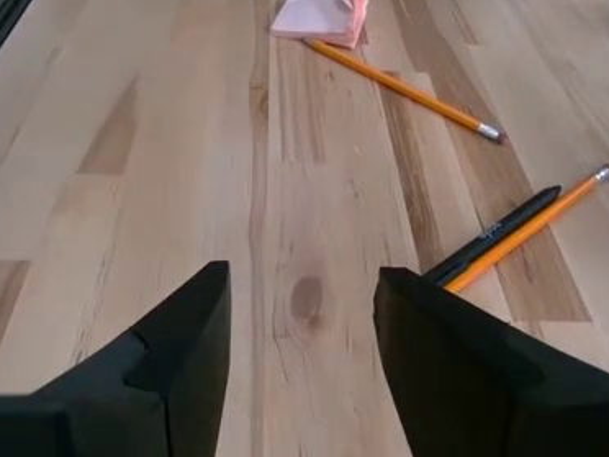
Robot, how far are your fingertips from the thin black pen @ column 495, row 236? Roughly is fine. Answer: The Euclidean distance from the gripper fingertips to the thin black pen @ column 495, row 236 is 24 cm.
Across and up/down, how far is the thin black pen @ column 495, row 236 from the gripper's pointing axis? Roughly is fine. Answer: To center the thin black pen @ column 495, row 236 on the tool axis, the gripper moves 13 cm to the right and 8 cm down.
